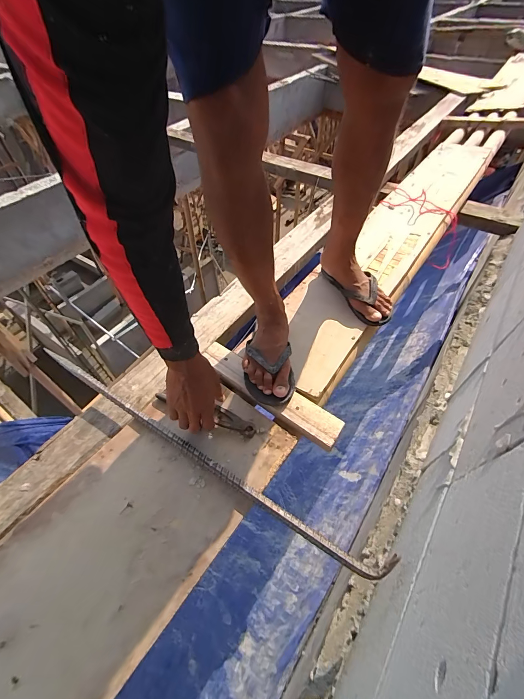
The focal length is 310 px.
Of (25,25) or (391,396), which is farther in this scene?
(391,396)

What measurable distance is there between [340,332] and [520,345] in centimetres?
34.8

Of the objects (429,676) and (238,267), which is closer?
(429,676)

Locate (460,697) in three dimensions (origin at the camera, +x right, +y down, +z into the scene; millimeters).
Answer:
(149, 260, 231)

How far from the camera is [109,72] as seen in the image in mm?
187

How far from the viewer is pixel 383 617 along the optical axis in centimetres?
44.4

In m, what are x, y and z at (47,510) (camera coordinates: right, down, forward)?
(-0.360, 0.270, 0.518)

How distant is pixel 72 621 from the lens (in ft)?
1.435

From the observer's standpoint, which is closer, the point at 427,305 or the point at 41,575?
the point at 41,575

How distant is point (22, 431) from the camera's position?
219.5 cm

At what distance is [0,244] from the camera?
1478 millimetres

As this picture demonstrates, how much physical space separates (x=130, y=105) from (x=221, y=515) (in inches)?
21.36

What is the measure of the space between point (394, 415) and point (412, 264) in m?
0.560

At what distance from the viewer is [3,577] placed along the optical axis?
466 mm

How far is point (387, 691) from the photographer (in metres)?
0.328

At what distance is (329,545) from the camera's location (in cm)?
47.1

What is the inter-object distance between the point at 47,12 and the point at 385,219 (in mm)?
1099

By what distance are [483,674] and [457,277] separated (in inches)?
67.84

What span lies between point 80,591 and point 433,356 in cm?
129.4

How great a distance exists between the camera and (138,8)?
0.541 ft

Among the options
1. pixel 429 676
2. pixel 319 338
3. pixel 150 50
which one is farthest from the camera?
pixel 319 338

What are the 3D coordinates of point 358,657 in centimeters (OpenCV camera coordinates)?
(14.3, 45.7, 45.9)

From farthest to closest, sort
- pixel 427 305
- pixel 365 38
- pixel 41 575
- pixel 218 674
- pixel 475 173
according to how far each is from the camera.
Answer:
pixel 427 305
pixel 475 173
pixel 218 674
pixel 41 575
pixel 365 38
